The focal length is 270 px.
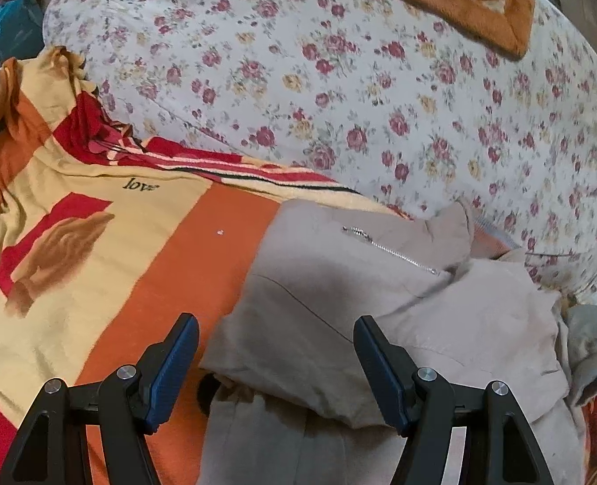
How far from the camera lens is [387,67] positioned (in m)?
0.288

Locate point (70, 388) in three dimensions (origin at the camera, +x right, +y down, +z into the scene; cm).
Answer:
(-7.3, 4.7, 5.6)

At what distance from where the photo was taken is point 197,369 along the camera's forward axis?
0.483ft

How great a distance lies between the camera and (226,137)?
12.78 inches

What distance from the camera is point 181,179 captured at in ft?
0.957

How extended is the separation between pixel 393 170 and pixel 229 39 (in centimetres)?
28.5

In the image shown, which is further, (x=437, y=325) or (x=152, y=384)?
(x=437, y=325)

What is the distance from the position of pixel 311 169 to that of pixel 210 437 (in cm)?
29.7

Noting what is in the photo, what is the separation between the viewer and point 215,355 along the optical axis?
0.444ft

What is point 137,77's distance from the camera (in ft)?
0.979

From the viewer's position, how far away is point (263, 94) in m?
0.305

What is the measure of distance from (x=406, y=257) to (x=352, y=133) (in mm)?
160

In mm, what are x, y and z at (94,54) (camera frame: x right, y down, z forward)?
(-336, -333, 284)

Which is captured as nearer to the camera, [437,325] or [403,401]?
[403,401]

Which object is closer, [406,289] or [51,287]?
[51,287]

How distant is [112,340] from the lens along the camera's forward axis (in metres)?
0.141

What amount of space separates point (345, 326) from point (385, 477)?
10.3 cm
